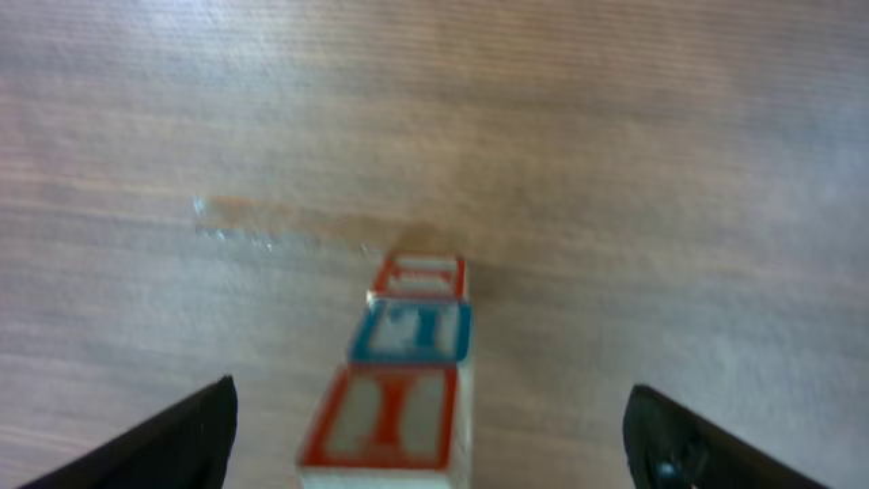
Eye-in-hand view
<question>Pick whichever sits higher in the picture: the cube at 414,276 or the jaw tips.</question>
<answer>the cube at 414,276</answer>
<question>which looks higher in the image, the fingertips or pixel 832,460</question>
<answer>the fingertips</answer>
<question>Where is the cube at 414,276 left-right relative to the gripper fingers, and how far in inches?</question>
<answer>0.2 inches left</answer>
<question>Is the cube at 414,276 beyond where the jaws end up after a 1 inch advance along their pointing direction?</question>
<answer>yes</answer>
